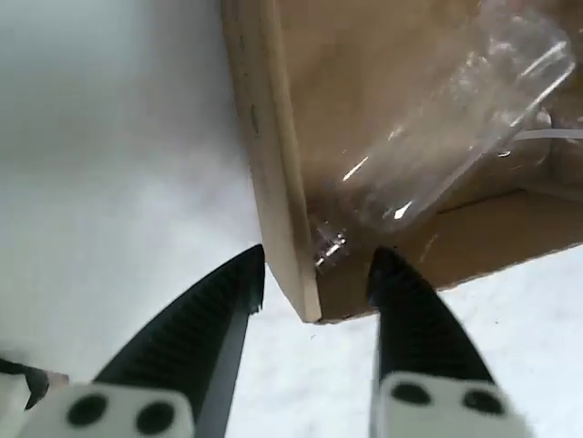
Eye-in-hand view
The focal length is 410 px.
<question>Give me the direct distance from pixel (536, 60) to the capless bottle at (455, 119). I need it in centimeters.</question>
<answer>approx 5.1 cm</answer>
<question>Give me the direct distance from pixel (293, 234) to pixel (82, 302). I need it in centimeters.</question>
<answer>approx 8.9 cm</answer>
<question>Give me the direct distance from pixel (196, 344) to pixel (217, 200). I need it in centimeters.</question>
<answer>approx 7.6 cm</answer>
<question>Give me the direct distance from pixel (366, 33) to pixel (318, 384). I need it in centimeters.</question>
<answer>approx 16.6 cm</answer>
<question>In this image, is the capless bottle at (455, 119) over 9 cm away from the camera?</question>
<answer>Yes.</answer>
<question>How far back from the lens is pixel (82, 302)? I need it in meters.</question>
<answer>0.153 m or so.</answer>
